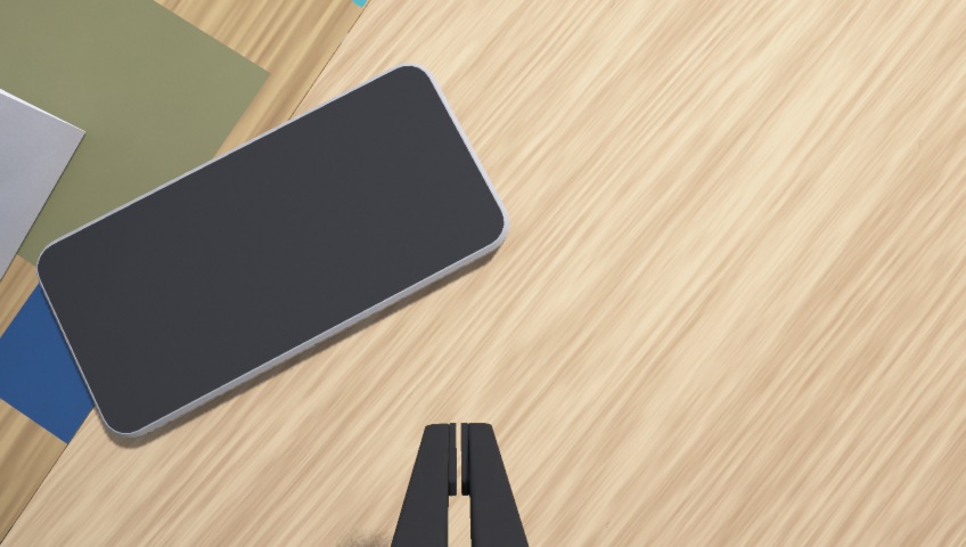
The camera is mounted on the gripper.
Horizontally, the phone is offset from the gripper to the left.
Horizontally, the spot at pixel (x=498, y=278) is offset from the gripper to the right.
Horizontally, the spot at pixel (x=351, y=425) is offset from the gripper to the left.
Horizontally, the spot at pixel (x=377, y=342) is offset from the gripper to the left.
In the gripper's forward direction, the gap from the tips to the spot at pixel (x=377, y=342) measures 7 cm.
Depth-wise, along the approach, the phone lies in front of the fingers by 8 cm.
